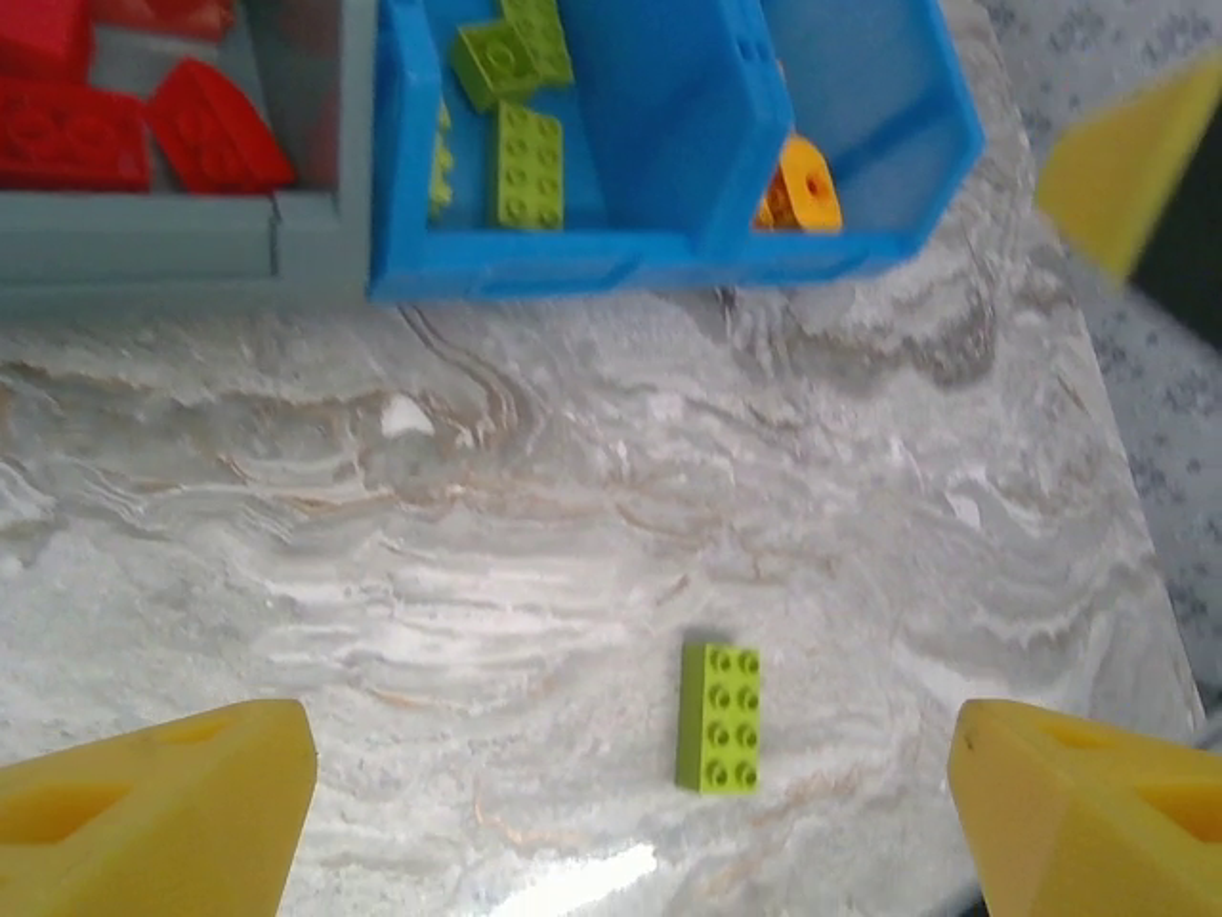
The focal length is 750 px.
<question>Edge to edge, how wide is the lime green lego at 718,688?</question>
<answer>3.6 centimeters</answer>
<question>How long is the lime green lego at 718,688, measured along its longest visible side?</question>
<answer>6.2 centimeters</answer>
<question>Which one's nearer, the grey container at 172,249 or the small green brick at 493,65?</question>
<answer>the grey container</answer>
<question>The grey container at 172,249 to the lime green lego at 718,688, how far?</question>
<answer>26.9 centimeters</answer>
